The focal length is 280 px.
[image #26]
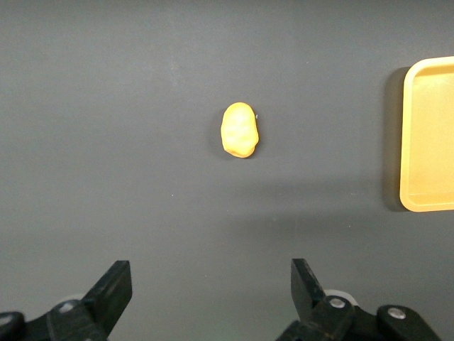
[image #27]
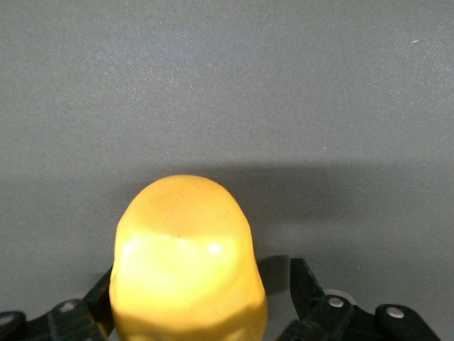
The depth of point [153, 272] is 10.2 cm.
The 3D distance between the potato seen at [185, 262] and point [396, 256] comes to 12.0 cm.
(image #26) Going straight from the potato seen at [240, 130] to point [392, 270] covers 42.1 cm.
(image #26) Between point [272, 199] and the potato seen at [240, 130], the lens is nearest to the potato seen at [240, 130].
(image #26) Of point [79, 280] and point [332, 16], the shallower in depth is point [332, 16].
